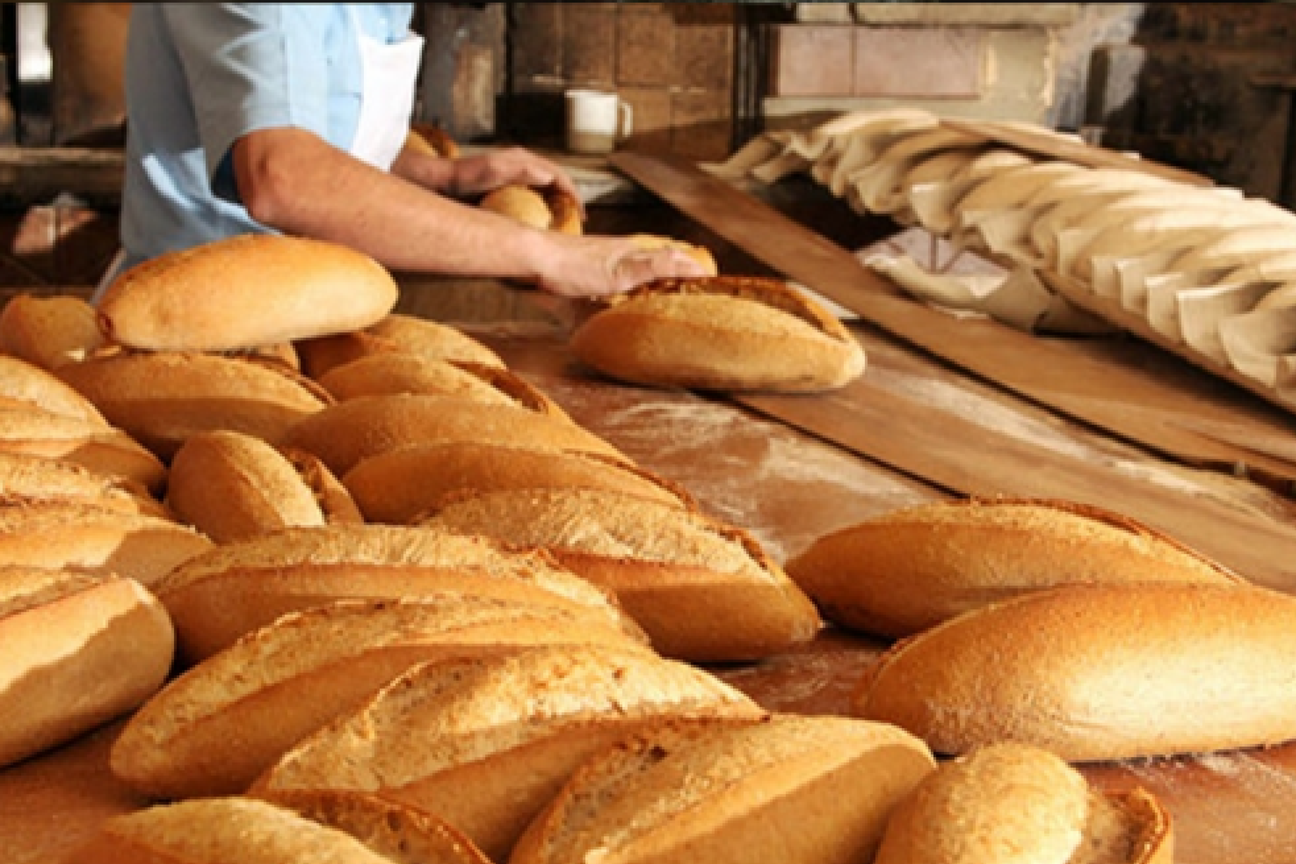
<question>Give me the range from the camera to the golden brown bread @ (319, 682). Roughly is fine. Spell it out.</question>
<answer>one hundred thirty centimetres</answer>
